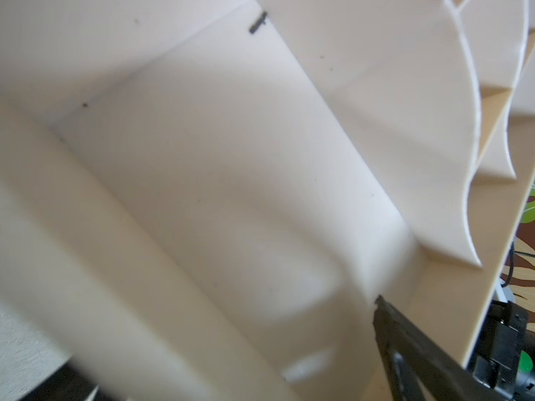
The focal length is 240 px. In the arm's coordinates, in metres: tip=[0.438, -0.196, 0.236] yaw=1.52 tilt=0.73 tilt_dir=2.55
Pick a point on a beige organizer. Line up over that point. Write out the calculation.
Beige organizer: at (189, 182)
Where the gripper would land: (263, 317)
Gap right in the picture ~ -0.031 m
Gap up in the picture ~ 0.046 m
Picture right, in the arm's axes = (cos(yaw), sin(yaw)) = (cos(1.52), sin(1.52)) = (0.051, 0.999)
Picture up, in the arm's axes = (-sin(yaw), cos(yaw)) = (-0.999, 0.051)
Move = gap right * picture right + gap up * picture up = -0.031 * (0.051, 0.999) + 0.046 * (-0.999, 0.051) = (-0.048, -0.029) m
Goal = tip + move = (0.438, -0.196) + (-0.048, -0.029) = (0.390, -0.225) m
Length of the move = sqrt((-0.048)**2 + (-0.029)**2) = 0.056 m
Already lined up (within 0.02 m)? 0.056 >= 0.02, so no
